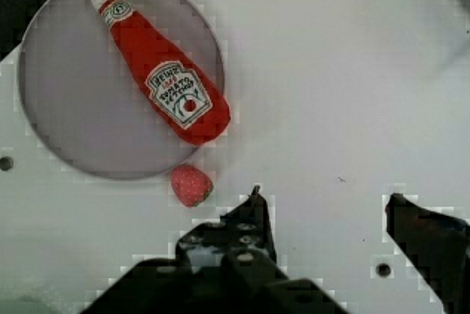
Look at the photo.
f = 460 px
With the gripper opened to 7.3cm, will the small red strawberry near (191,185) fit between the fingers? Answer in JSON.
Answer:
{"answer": true}
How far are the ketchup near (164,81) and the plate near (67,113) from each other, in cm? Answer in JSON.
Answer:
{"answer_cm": 13.9}
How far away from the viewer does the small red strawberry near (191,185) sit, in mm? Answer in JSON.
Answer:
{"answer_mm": 517}
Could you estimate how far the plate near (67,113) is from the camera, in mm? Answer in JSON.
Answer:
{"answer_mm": 544}
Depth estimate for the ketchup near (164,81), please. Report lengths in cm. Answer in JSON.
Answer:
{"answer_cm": 48.8}
